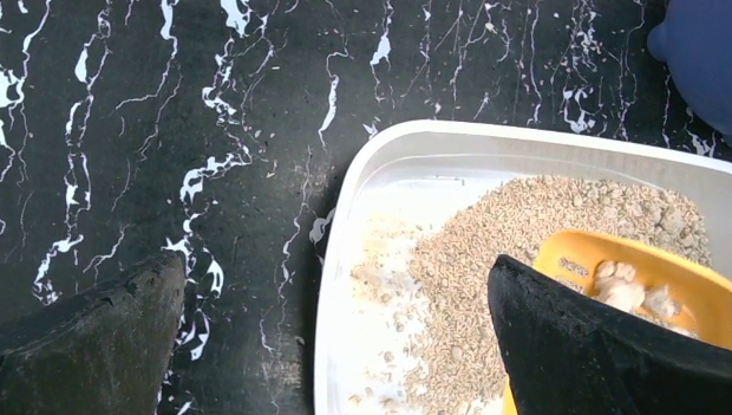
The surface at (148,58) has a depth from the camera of 39.7 cm.
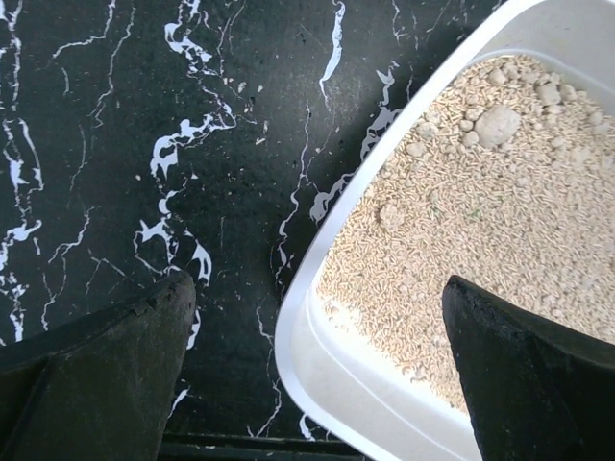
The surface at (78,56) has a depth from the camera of 25.5 cm.
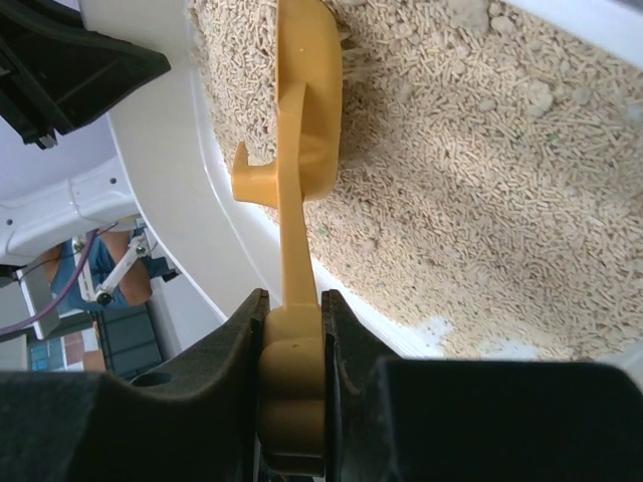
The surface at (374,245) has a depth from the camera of 28.5 cm.
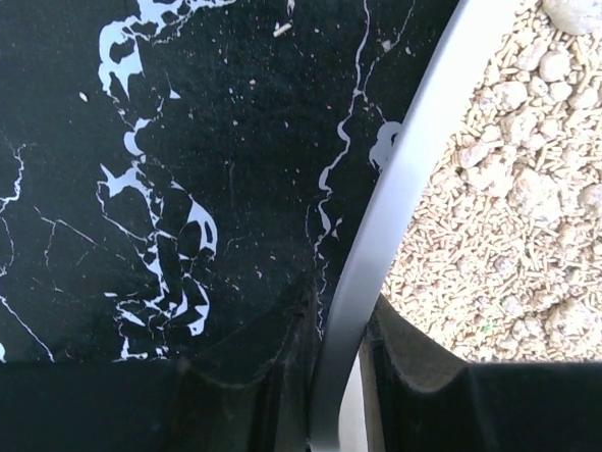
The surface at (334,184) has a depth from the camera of 18.8 cm.
